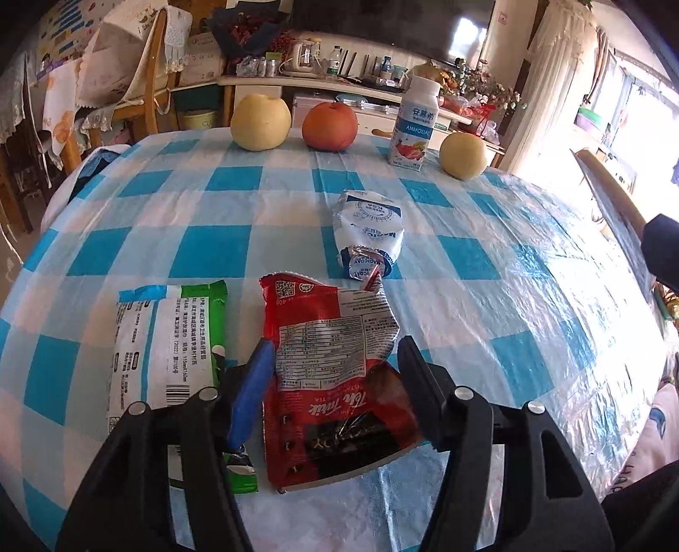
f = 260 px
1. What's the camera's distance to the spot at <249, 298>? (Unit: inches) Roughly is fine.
6
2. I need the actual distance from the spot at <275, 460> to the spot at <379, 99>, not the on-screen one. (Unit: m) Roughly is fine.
1.59
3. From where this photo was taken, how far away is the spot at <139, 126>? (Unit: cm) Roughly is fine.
119
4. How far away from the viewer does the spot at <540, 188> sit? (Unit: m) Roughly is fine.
0.52
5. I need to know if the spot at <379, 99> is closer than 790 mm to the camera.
nope
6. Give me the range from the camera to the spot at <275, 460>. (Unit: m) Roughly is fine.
0.09
